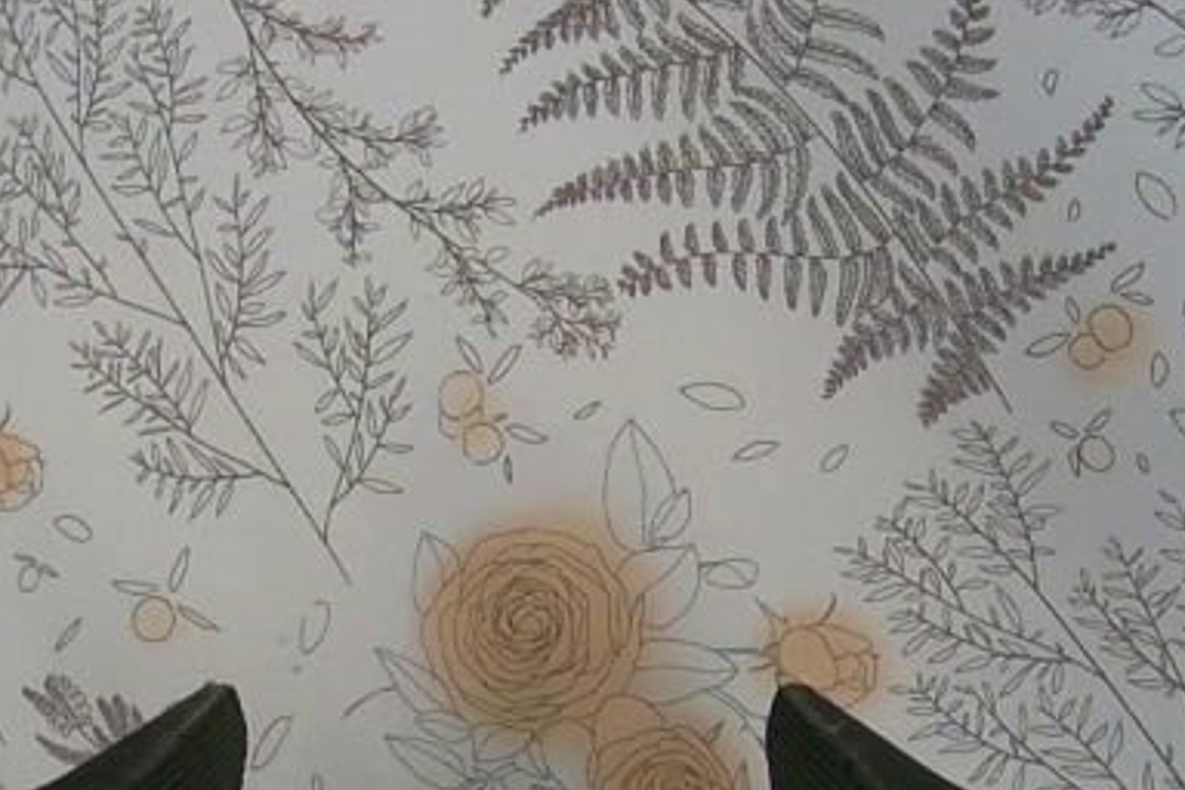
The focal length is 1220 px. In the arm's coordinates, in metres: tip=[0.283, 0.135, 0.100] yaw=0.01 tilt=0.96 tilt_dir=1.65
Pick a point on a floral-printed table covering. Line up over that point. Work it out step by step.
Floral-printed table covering: pixel (507, 288)
Where the gripper would land: (550, 692)
Gap right in the image ≈ -0.009 m
Gap up in the image ≈ 0.080 m
Image right, in the arm's axes = (cos(yaw), sin(yaw)) = (cos(0.01), sin(0.01)) = (1.000, 0.010)
Image up, in the arm's axes = (-sin(yaw), cos(yaw)) = (-0.010, 1.000)
Move = gap right · image right + gap up · image up = -0.009 · (1.000, 0.010) + 0.080 · (-0.010, 1.000) = (-0.010, 0.080) m
Goal = tip + move = (0.283, 0.135) + (-0.010, 0.080) = (0.273, 0.215) m
Distance to move = √((-0.010)² + 0.080²) = 0.081 m
Lined up already (within 0.02 m)? 0.081 ≥ 0.02, so no
